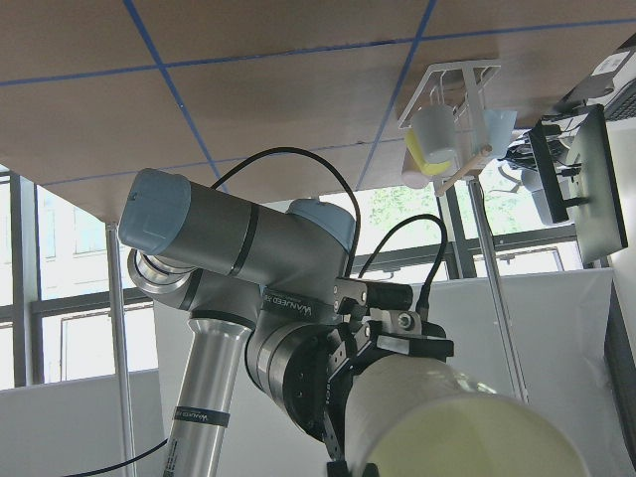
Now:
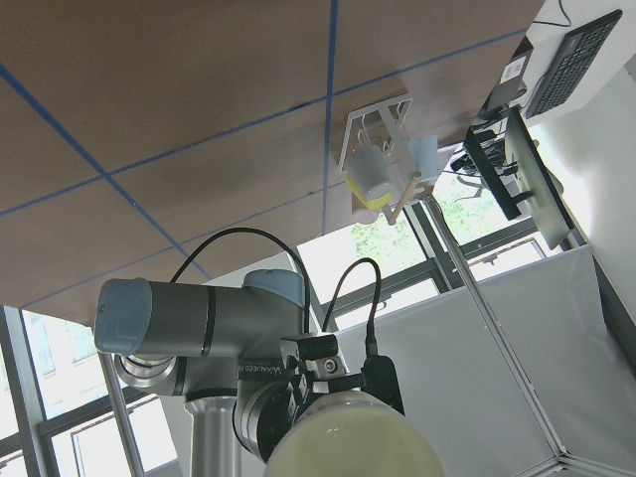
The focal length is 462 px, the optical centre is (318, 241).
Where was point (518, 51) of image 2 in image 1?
[626, 43]
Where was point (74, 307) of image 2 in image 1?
[93, 198]
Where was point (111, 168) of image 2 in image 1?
[169, 60]
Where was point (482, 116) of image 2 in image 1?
[556, 107]
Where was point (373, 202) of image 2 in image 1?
[430, 166]
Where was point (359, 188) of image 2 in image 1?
[420, 148]
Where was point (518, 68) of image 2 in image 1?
[616, 63]
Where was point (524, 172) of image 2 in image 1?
[586, 176]
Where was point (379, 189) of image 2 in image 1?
[441, 154]
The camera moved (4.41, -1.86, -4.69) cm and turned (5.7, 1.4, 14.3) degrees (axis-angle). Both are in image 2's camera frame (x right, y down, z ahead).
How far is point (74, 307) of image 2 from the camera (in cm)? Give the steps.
Same point in image 1: (93, 198)
Lens distortion: small
Without the rotation = (93, 198) rotated by (-5.7, -1.4, -14.3) degrees = (81, 302)
Disparity in x = 81 - 74 = 7 px, too small to triangulate
Depth ≈ 125.1 cm
